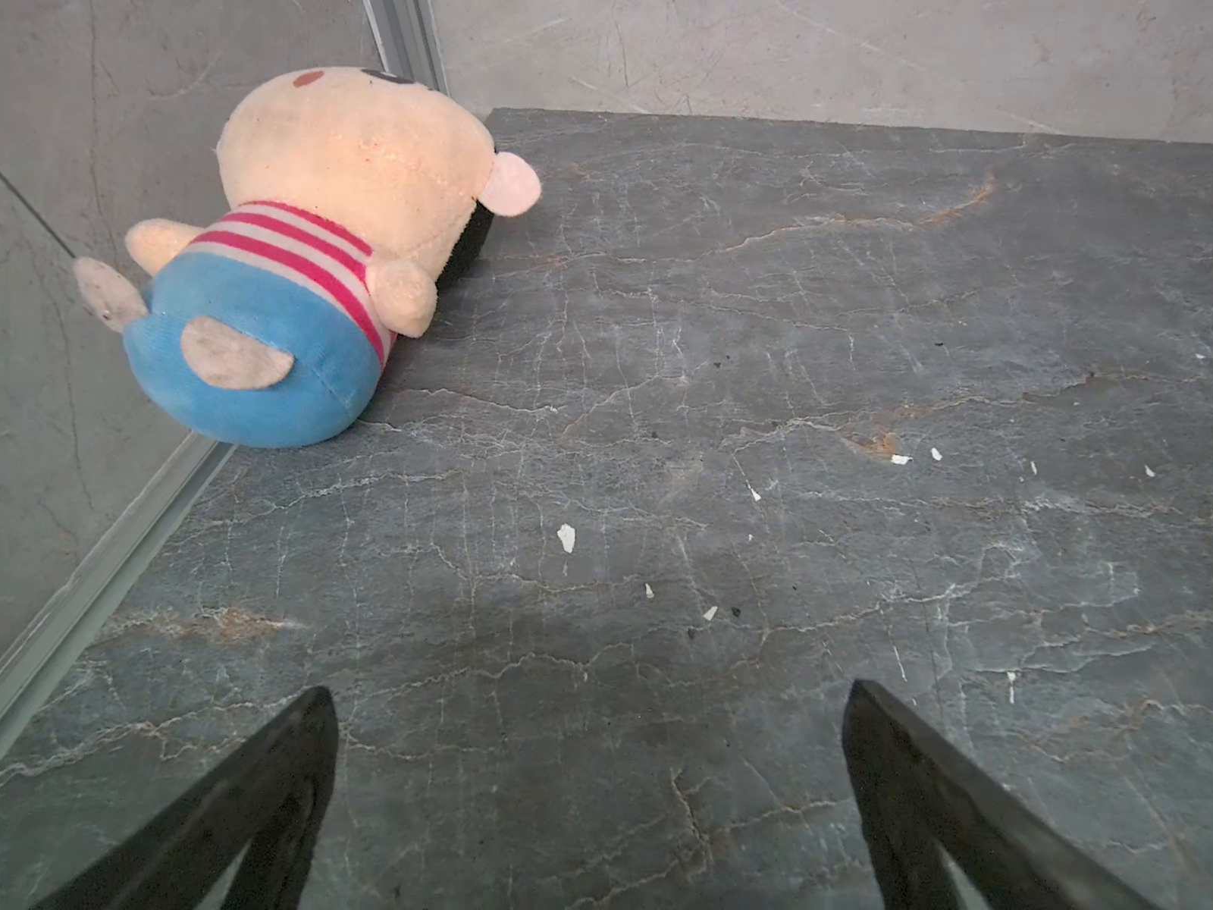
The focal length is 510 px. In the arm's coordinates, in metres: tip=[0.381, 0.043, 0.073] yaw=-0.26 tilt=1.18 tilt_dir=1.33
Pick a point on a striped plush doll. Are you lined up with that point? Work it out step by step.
Striped plush doll: at (305, 260)
Spot straight below the gripper: (599, 786)
Error right in the image ~ -0.099 m
Error up in the image ~ 0.140 m
Image right, in the arm's axes = (cos(yaw), sin(yaw)) = (cos(-0.26), sin(-0.26)) = (0.966, -0.257)
Image up, in the arm's axes = (-sin(yaw), cos(yaw)) = (0.257, 0.966)
Move = error right * image right + error up * image up = -0.099 * (0.966, -0.257) + 0.140 * (0.257, 0.966) = (-0.060, 0.161) m
New position = tip + move = (0.381, 0.043) + (-0.060, 0.161) = (0.321, 0.204) m
Length of the move = sqrt((-0.060)**2 + 0.161**2) = 0.172 m
Lined up (within 0.02 m)? 0.172 >= 0.02, so no
